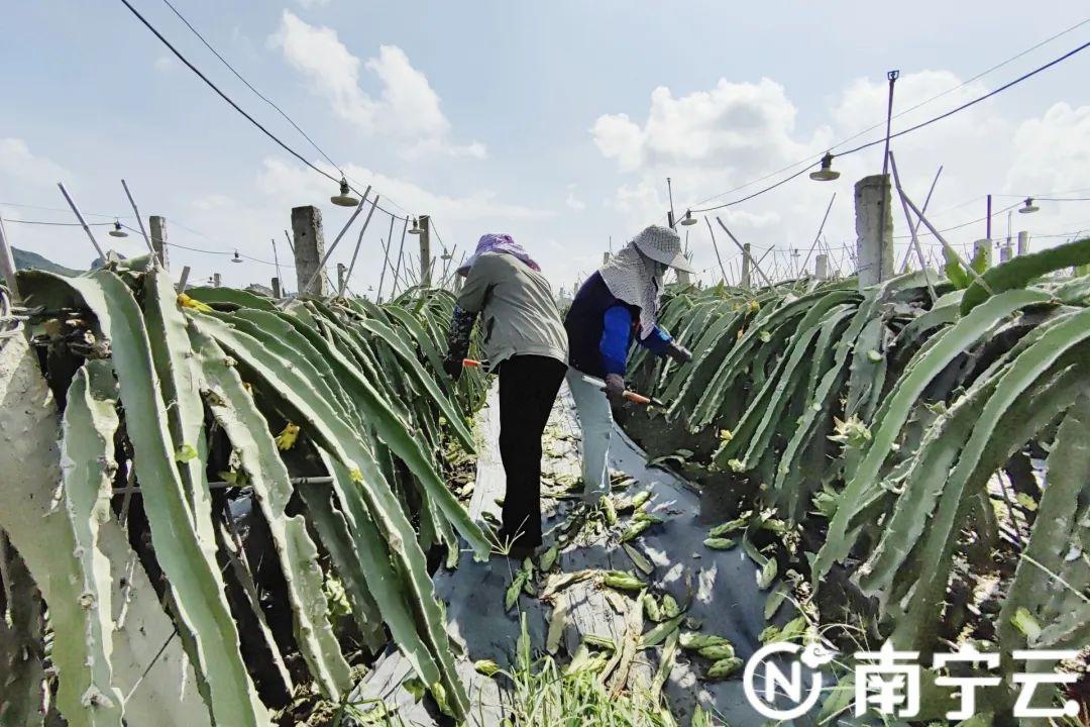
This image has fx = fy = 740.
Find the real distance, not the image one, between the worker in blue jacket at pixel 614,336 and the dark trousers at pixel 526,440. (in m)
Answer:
0.82m.
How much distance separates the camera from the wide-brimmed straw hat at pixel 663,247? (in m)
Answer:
3.58m.
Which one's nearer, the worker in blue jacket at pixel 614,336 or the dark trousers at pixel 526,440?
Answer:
The dark trousers.
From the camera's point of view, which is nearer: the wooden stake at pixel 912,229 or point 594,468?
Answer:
The wooden stake at pixel 912,229.
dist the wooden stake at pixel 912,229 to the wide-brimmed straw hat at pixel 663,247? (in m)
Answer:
1.32m.
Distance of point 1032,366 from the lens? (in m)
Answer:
1.75m.
